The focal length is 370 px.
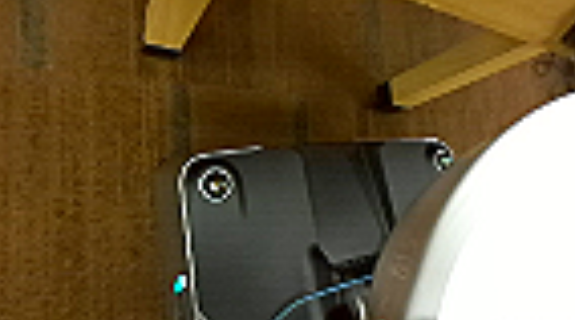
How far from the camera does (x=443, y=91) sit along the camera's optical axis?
1.00 m

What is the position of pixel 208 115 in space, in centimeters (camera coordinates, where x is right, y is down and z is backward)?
(-19.3, -11.0, -91.4)

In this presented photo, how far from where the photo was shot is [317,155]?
765 millimetres

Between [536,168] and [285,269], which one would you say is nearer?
[536,168]

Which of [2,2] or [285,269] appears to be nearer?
[285,269]

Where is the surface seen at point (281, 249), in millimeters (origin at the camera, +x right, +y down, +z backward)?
(-10, 153, -631)

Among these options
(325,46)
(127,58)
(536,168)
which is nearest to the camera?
(536,168)

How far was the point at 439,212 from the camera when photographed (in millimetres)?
116

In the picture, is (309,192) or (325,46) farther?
(325,46)

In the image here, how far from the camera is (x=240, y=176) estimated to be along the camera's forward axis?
637 millimetres

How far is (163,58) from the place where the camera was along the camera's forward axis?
88.5 centimetres

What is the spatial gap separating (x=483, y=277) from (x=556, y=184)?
1.72 inches

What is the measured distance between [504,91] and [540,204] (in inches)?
62.65

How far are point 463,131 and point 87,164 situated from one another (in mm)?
1205

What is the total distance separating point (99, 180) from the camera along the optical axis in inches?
31.21

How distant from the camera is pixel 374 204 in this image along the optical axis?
30.01 inches

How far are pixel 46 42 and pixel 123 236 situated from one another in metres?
0.44

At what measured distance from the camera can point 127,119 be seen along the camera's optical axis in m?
0.83

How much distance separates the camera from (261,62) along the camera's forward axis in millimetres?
996

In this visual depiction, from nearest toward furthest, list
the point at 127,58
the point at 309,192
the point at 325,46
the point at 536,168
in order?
the point at 536,168
the point at 309,192
the point at 127,58
the point at 325,46

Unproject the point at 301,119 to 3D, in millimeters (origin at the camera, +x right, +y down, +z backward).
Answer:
(40, -113, -1028)

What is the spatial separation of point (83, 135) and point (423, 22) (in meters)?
1.14

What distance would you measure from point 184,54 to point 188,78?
61 millimetres
